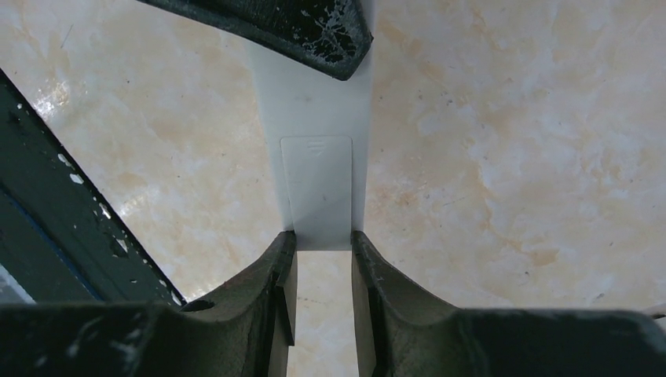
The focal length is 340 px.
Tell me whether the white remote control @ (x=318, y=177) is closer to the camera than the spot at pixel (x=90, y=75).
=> Yes
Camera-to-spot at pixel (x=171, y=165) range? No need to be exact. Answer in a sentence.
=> The distance from the camera to the spot at pixel (x=171, y=165) is 0.26 m.
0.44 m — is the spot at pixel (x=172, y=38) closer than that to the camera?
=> Yes
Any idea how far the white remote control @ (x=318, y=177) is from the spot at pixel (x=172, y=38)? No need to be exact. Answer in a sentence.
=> The direct distance between the white remote control @ (x=318, y=177) and the spot at pixel (x=172, y=38) works out to 0.18 m.
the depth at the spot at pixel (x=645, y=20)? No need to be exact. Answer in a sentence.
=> Measured from the camera, the spot at pixel (x=645, y=20) is 0.20 m away.
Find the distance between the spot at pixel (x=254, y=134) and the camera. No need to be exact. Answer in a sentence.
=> The distance between the lens and the spot at pixel (x=254, y=134) is 0.24 m.
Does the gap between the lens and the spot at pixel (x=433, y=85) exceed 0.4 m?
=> No
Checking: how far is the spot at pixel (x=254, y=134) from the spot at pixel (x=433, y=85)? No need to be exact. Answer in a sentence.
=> The actual distance between the spot at pixel (x=254, y=134) and the spot at pixel (x=433, y=85) is close to 0.13 m.
